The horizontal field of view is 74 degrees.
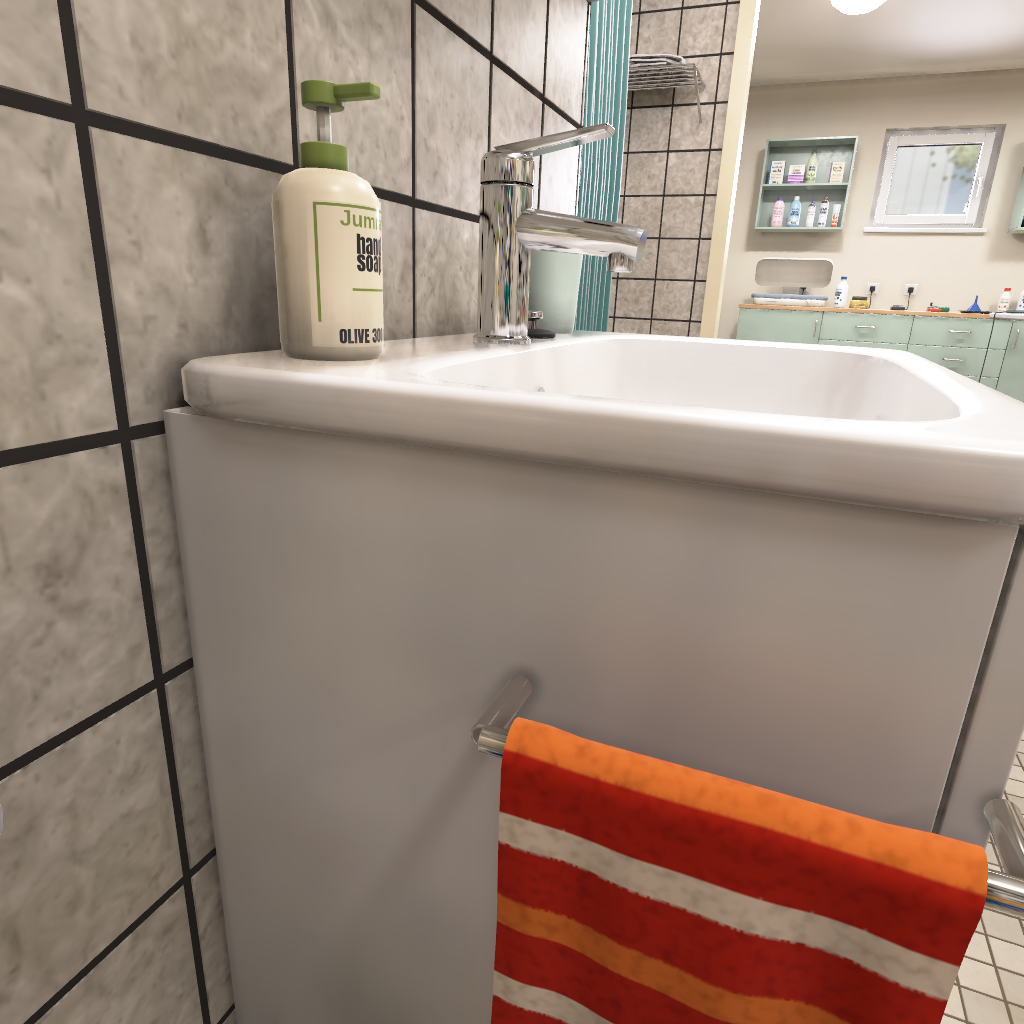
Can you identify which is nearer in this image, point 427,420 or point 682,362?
point 427,420

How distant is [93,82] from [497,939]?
44.0 cm

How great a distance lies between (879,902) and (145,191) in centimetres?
45.3

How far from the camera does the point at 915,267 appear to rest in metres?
5.068

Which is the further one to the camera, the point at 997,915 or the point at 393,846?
the point at 997,915

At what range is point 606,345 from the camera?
772 mm

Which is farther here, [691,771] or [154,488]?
[154,488]

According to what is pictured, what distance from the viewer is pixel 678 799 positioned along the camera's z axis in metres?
0.252

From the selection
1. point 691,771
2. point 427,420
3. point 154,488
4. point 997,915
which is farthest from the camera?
point 997,915

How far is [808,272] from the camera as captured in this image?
507.5 cm

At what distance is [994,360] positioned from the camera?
14.992 ft

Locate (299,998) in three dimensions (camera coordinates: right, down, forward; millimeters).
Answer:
(-154, 352, 488)

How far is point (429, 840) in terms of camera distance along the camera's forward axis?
39.3cm

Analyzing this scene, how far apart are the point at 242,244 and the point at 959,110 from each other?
6.034 metres

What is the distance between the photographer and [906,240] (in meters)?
5.044

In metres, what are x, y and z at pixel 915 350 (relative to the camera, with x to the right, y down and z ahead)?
(2.824, -1.130, 4.727)

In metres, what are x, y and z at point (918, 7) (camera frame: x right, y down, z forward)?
(2.222, -2.758, 3.692)

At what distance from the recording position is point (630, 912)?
27.1cm

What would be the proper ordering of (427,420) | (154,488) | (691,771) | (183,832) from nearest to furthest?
(691,771)
(427,420)
(154,488)
(183,832)

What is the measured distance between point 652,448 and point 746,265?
19.310ft

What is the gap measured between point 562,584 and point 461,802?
151 millimetres

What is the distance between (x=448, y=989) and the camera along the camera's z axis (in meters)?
0.423

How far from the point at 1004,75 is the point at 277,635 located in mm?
6235
